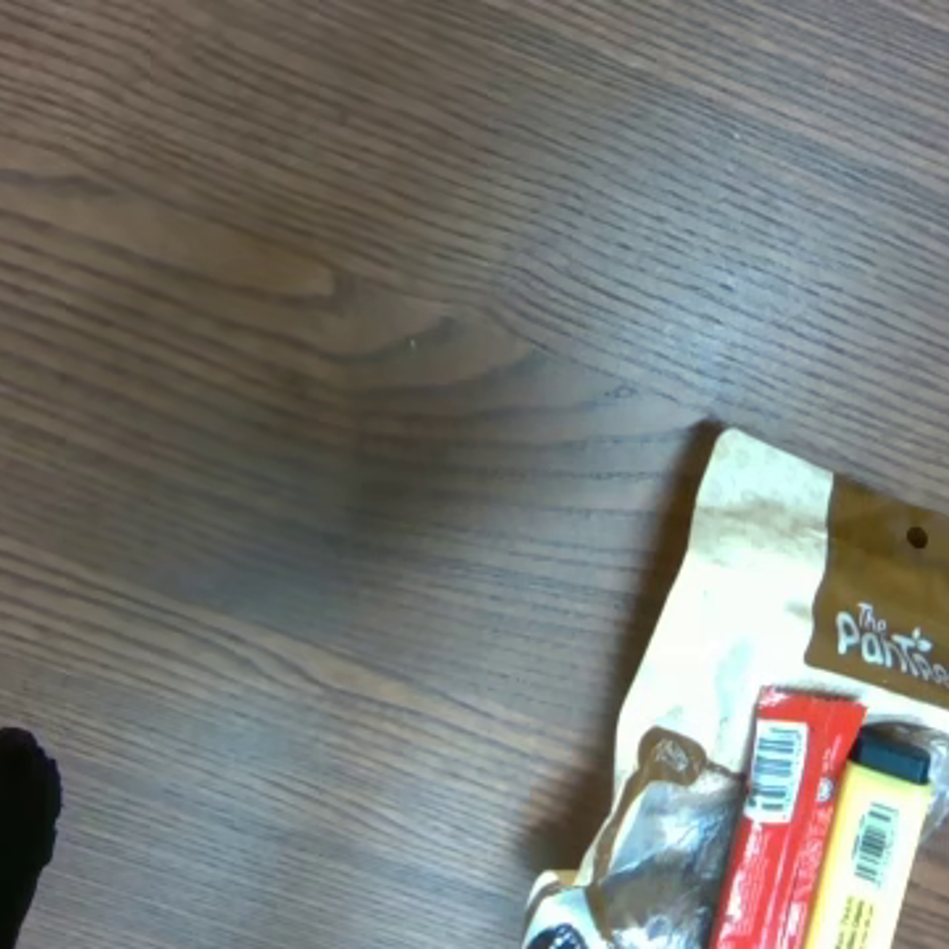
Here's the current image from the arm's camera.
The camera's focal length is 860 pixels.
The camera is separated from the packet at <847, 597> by 0.26 metres.
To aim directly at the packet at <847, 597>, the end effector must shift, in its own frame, down.
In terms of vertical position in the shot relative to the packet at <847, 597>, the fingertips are further down.
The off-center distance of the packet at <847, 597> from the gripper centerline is 0.11 metres to the right.
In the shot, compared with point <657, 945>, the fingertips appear higher.
